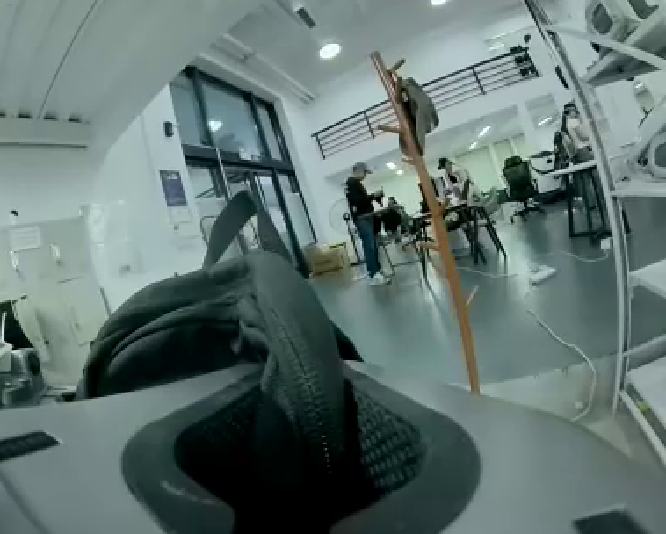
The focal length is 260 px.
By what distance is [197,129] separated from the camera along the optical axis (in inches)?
139.84

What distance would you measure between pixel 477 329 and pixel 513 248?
6.040 feet

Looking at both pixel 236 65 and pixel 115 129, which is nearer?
pixel 115 129

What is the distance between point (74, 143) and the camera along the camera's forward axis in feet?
5.196

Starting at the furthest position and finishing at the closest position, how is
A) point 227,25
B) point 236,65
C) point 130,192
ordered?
point 236,65
point 130,192
point 227,25

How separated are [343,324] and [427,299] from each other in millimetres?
863

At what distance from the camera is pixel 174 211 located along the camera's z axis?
8.857 ft

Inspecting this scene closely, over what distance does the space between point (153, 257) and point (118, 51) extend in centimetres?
190.3

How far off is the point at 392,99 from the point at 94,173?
8.910 ft

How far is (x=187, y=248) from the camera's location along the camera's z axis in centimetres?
279.4

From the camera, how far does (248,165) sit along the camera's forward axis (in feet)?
14.409

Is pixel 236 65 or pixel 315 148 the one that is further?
pixel 315 148

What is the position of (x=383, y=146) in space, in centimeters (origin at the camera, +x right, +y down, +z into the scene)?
(124.6, -280.0, 578.2)

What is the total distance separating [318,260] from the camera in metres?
5.326

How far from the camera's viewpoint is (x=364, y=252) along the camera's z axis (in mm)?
3484

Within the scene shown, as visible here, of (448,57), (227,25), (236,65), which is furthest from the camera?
(448,57)

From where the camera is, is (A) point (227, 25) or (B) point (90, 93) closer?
(A) point (227, 25)

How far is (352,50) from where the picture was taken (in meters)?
4.833

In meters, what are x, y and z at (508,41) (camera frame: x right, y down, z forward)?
(4.161, -4.880, 4.135)

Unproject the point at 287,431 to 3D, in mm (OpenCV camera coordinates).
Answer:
(-16, 61, 91)

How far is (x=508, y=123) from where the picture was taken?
4.821 m

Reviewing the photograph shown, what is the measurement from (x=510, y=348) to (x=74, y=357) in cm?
268.5

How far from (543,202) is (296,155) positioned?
5.095 m
